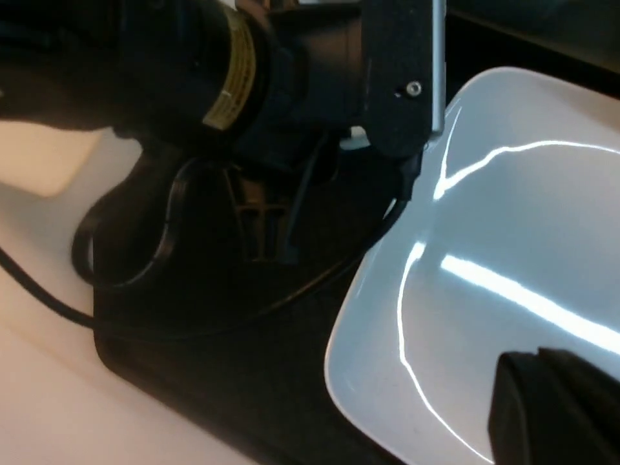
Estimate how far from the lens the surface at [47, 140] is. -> Roughly 435 mm from the viewpoint.
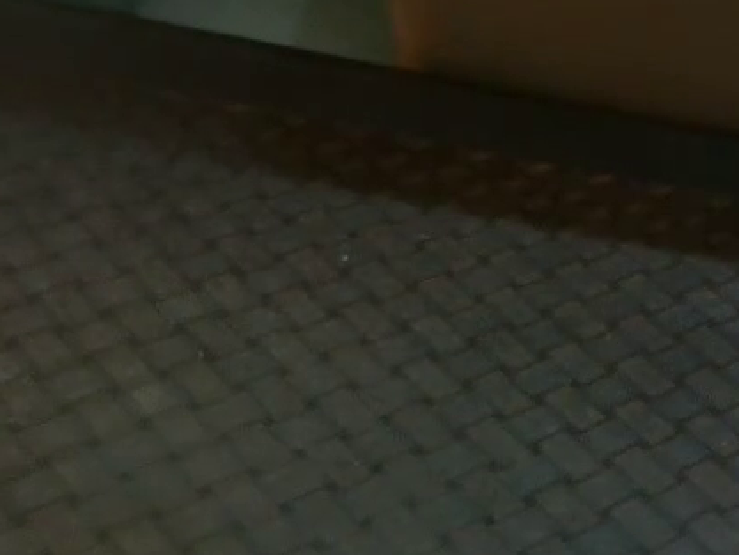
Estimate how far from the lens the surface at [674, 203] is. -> Roughly 373 mm from the viewpoint.
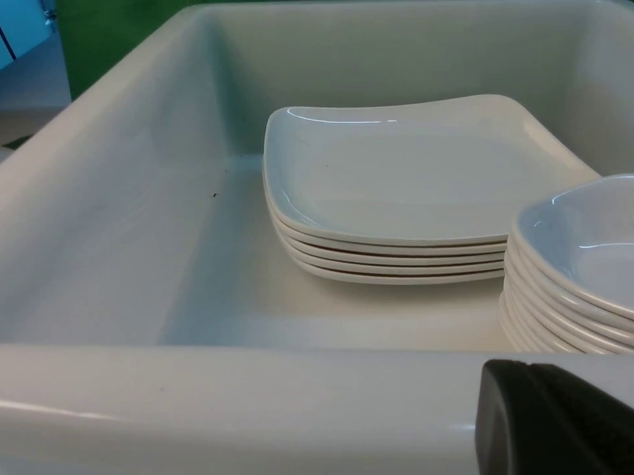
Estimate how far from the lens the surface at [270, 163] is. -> Roughly 443 mm from the viewpoint.
